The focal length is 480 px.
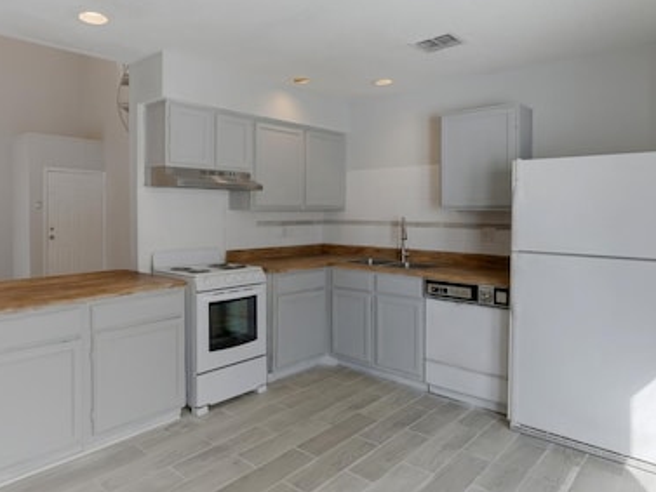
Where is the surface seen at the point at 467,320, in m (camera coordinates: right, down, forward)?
(0.97, 0.52, 3.36)

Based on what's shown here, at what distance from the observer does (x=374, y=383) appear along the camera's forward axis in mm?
3820

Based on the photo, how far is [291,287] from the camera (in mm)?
3863

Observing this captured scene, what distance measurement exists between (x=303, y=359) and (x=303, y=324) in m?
0.29

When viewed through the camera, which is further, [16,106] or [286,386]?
[16,106]

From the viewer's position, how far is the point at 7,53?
7.50 metres

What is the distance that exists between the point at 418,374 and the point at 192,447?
1697 mm

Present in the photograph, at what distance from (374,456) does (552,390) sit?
44.4 inches

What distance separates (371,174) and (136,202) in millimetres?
2228

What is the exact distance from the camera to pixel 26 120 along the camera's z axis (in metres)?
7.74

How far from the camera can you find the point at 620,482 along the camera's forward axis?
8.15ft

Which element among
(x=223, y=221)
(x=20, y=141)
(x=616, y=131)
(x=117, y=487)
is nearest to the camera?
(x=117, y=487)

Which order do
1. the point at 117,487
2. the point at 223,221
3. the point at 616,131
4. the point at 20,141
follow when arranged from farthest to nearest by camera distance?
the point at 20,141 → the point at 223,221 → the point at 616,131 → the point at 117,487

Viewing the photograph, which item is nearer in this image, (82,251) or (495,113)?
(495,113)

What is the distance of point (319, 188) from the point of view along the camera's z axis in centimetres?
457

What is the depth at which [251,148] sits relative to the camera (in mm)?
3916

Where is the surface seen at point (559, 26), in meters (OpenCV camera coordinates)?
(1.39, -1.32, 2.83)

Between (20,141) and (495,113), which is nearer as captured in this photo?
(495,113)

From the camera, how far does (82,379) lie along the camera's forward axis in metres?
2.65

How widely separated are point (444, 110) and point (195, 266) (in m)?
2.49

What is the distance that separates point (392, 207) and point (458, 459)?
7.90 feet

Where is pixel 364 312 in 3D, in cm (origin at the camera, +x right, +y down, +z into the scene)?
(30, 54, 393)

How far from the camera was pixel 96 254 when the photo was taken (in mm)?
7686
